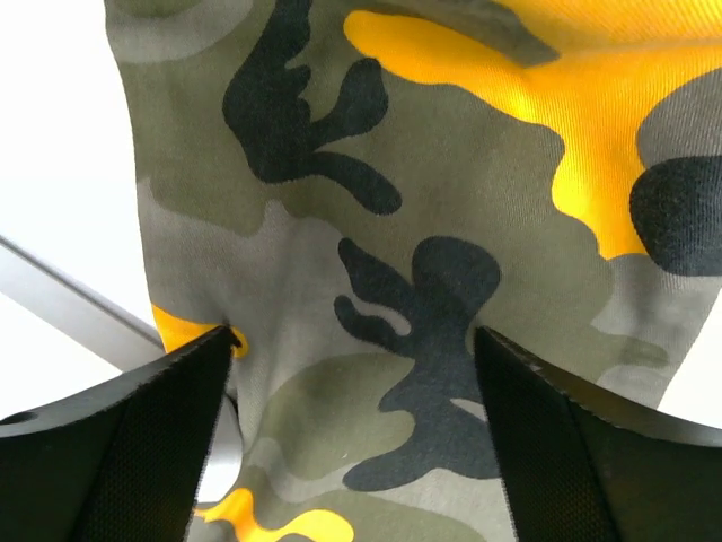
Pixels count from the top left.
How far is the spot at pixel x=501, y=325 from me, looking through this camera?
Roughly 14.8 cm.
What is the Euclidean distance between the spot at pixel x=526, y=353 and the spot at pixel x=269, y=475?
Roughly 11.4 cm.
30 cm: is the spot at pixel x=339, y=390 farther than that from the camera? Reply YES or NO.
NO.
